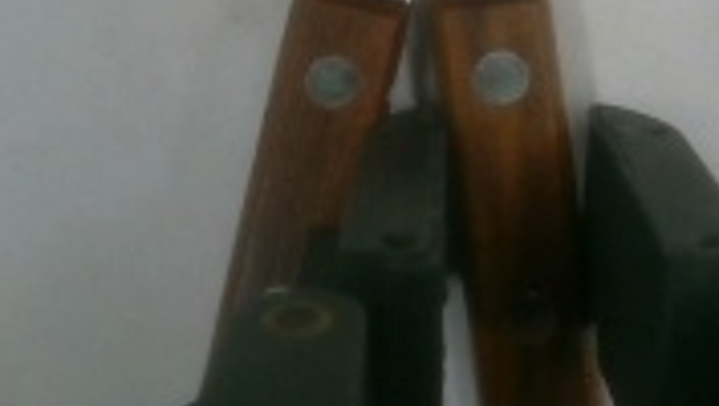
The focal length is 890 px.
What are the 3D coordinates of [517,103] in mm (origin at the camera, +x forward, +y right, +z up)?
(85, 16, 10)

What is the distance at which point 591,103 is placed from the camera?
0.353ft

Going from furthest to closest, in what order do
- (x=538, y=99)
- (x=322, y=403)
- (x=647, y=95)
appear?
1. (x=647, y=95)
2. (x=538, y=99)
3. (x=322, y=403)

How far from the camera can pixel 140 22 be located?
0.108 metres

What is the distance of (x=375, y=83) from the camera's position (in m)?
0.089

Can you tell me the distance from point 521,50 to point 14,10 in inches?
2.48

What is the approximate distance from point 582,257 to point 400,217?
2.4cm

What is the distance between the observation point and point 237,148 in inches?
4.39

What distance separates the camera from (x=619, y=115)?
0.092m

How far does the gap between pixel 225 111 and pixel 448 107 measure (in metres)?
0.035

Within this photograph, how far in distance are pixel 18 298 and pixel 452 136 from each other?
0.206 ft

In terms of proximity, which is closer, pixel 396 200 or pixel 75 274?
pixel 396 200

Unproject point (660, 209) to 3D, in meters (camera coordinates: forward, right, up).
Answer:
(0.071, 0.025, -0.001)

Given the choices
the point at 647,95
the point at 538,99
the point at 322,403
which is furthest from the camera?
the point at 647,95

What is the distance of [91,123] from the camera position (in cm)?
11.2

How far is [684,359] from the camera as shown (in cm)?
6.9

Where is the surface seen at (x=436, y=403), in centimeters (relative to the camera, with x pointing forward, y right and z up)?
(7.2, 0.6, -1.6)

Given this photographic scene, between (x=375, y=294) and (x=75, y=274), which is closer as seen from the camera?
(x=375, y=294)

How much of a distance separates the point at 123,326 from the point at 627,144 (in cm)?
6.9

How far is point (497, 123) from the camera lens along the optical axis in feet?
0.280

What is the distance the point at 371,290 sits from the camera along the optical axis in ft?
0.228
